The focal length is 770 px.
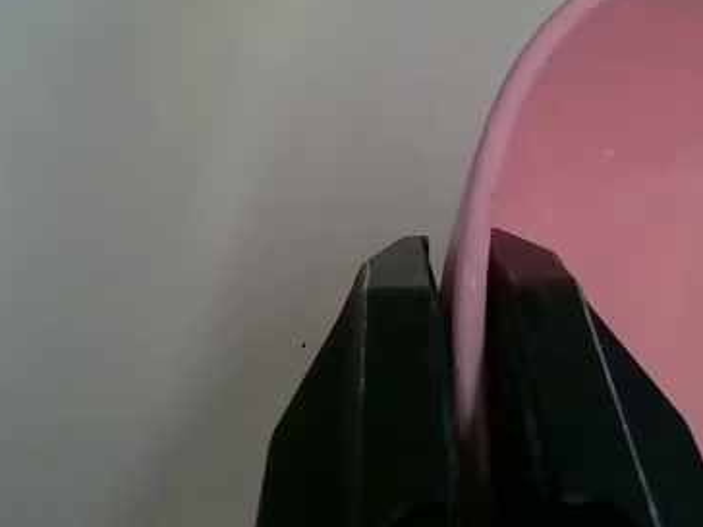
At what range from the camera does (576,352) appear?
6.6cm

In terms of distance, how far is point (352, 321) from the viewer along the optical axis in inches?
2.80

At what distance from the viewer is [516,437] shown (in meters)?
0.06

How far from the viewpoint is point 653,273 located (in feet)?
0.45

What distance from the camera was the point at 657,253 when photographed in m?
0.14

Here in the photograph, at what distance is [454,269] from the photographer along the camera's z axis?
0.254 feet

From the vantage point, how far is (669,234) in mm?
138

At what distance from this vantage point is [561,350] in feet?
0.22
